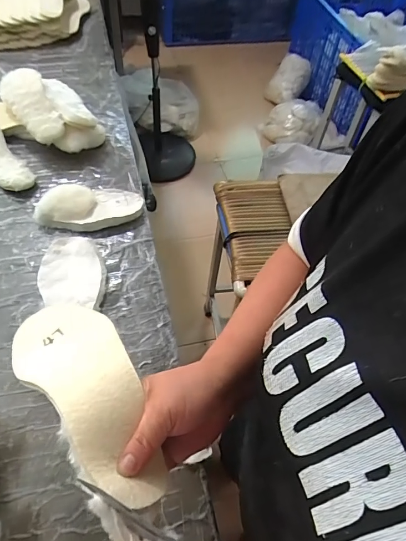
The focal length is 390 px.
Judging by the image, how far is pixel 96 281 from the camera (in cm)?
63.1

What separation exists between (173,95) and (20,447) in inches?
75.24

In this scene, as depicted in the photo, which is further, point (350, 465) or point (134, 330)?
point (134, 330)

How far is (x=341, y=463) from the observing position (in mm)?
226

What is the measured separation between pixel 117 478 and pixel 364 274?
225 mm

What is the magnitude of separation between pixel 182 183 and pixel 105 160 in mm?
1091

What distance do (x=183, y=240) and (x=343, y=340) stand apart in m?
1.475

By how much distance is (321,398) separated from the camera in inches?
9.65

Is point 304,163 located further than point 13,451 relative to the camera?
Yes

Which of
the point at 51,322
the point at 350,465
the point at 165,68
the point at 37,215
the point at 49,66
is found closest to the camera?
the point at 350,465

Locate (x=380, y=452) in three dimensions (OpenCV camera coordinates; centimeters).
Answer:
(9.6, 9.8, 21.2)

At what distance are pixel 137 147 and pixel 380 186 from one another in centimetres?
121.0

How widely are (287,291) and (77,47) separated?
1.016 m

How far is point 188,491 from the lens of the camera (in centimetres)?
47.3

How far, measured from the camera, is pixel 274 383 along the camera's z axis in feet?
0.912

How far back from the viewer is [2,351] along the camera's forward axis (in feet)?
1.875

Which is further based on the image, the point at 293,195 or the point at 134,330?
the point at 293,195

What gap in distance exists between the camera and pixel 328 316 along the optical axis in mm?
262

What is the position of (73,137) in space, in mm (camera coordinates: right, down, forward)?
(-266, -274, 805)

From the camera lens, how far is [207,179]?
1.967 m

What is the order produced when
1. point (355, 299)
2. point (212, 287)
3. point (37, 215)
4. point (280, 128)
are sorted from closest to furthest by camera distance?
point (355, 299) → point (37, 215) → point (212, 287) → point (280, 128)

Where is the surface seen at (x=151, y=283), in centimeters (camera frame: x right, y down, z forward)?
(-8.6, 2.2, 65.1)

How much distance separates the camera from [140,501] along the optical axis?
279 mm
